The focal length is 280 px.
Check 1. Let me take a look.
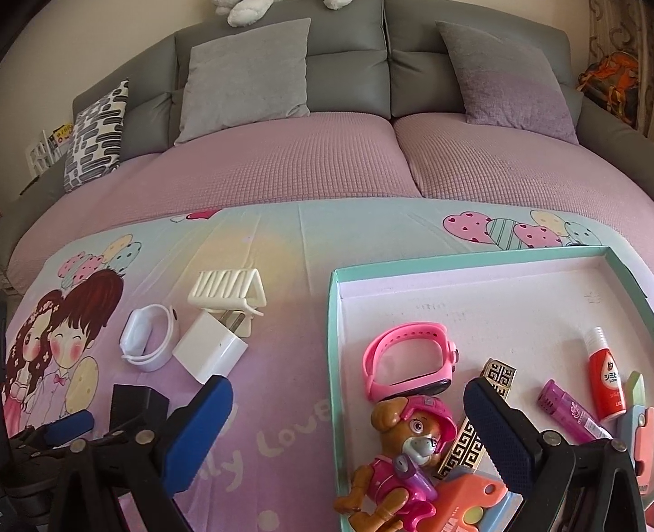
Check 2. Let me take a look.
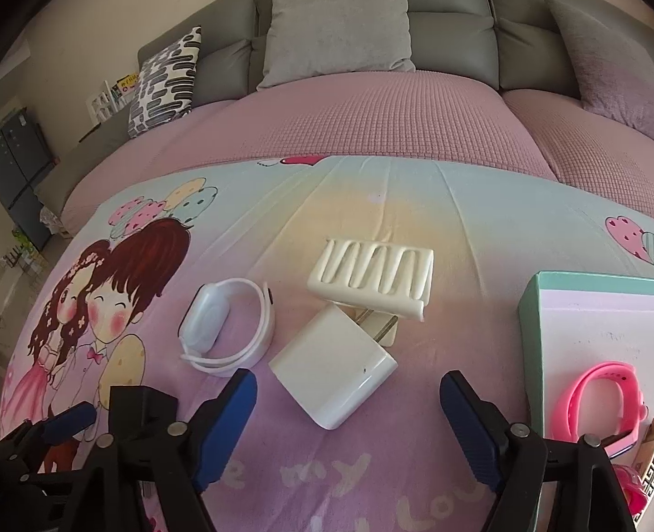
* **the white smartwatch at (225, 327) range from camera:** 6.4 inches.
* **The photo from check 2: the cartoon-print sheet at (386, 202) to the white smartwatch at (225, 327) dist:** 5.6 inches.
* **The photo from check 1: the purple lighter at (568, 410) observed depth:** 4.2 inches.
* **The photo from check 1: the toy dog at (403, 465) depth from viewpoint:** 3.5 inches.
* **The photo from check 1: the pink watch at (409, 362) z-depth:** 6.6 inches.
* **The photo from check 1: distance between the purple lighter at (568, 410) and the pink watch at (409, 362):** 4.6 inches.
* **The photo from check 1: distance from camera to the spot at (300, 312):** 8.3 inches.
